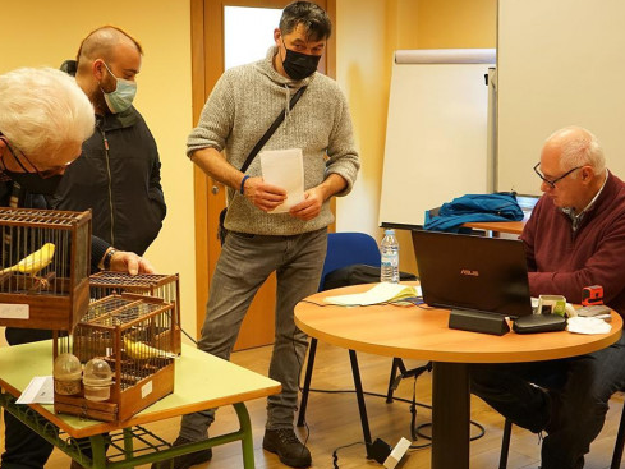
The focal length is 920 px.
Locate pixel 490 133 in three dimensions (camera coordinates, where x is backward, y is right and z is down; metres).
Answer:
(-5.19, 0.99, -0.56)

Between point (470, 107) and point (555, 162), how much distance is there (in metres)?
2.22

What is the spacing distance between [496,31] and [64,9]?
2.28 m

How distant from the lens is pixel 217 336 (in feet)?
11.3

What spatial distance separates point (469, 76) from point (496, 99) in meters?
0.29

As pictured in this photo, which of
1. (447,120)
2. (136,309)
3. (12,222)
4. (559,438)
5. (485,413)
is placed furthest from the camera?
(447,120)

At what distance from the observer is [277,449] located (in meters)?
3.62

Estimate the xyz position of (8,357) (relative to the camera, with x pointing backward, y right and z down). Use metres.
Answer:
(-2.27, -0.76, 0.31)

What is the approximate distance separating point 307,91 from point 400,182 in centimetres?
218

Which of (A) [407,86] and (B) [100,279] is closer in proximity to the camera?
(B) [100,279]

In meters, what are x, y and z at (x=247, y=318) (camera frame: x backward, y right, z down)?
(-5.31, -0.38, 0.49)

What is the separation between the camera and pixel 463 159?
5336 mm

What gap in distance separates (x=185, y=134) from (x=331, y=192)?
1626 millimetres

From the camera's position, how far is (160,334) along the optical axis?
210cm

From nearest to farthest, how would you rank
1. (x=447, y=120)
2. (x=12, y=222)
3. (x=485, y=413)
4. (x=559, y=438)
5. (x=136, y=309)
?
(x=12, y=222), (x=136, y=309), (x=559, y=438), (x=485, y=413), (x=447, y=120)

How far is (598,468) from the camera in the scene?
11.8 ft

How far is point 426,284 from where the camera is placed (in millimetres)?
2848

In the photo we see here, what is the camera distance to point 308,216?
337cm

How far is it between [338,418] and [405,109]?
7.19 feet

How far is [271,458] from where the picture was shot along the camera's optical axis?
363 cm

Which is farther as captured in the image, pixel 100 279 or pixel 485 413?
pixel 485 413

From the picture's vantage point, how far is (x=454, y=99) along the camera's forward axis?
212 inches

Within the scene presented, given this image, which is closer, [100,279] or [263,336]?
[100,279]
